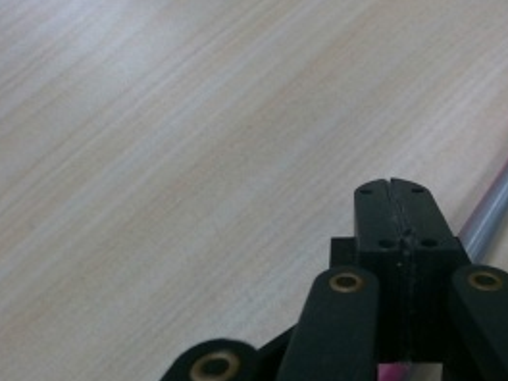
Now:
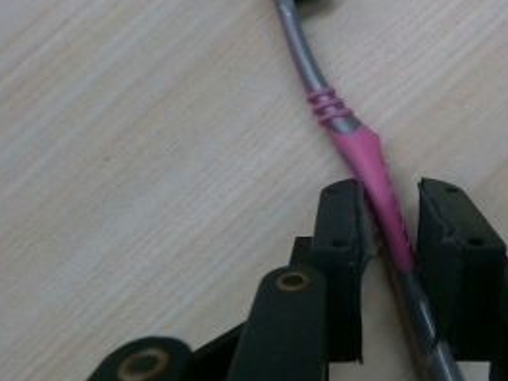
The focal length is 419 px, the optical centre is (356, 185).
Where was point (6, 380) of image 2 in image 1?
[150, 321]
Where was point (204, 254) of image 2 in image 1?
[336, 194]
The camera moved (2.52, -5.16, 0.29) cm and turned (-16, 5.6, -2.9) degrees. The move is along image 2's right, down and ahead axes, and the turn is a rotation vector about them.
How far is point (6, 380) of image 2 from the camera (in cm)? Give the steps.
Same point in image 1: (150, 321)
Lens distortion: small
Without the rotation = (150, 321) rotated by (16, -5.6, 2.9) degrees = (104, 192)
Shift in y = 192 − 380 = -188 px
Pixels from centre = 192 − 185 = 7 px
Depth = (focal length × move down − pixels from centre × move ahead) ÷ shift = (419 × (-5.16) − 7 × 0.29) ÷ (-188) = (-2162.04 − 2.03) ÷ (-188) = -2164.07 ÷ (-188) = 11.5 cm
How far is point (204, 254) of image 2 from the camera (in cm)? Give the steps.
Same point in image 1: (336, 194)
Lens distortion: small
Without the rotation = (336, 194) rotated by (16, -5.6, 2.9) degrees = (296, 72)
Shift in y = 72 − 254 = -182 px
Pixels from centre = 72 − 185 = -113 px
Depth = (focal length × move down − pixels from centre × move ahead) ÷ shift = (419 × (-5.16) − (-113) × 0.29) ÷ (-182) = (-2162.04 − (-32.77)) ÷ (-182) = -2129.27 ÷ (-182) = 11.7 cm
